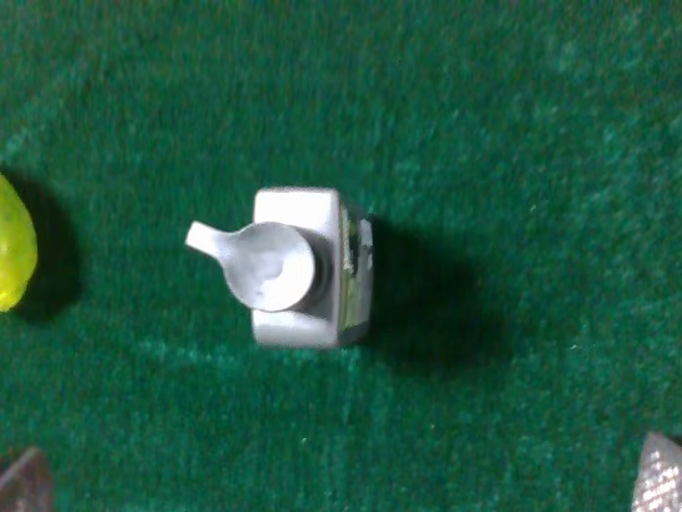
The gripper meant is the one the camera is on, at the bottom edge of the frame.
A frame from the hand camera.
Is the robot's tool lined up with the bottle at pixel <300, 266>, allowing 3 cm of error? Yes
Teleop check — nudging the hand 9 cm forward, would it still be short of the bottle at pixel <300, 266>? Yes
